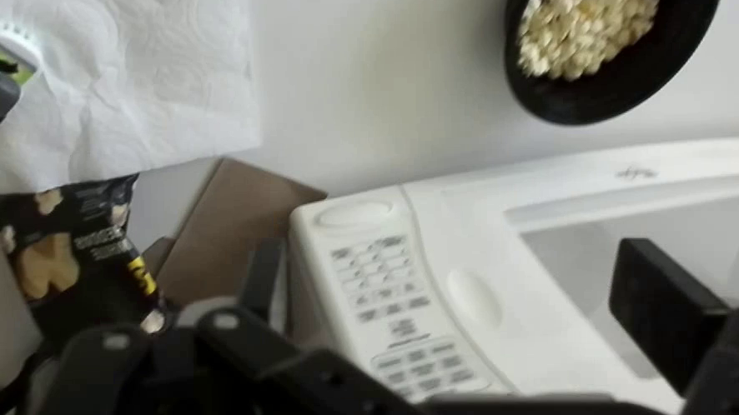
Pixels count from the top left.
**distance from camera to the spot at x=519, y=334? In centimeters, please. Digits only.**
41.8

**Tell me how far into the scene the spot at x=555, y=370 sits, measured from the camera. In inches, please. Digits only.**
15.6

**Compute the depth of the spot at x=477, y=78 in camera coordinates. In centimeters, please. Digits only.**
53.0

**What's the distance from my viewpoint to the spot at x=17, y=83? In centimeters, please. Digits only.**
37.4

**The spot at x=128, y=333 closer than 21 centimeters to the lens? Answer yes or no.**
Yes.

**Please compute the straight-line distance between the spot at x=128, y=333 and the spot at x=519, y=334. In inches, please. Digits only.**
13.7

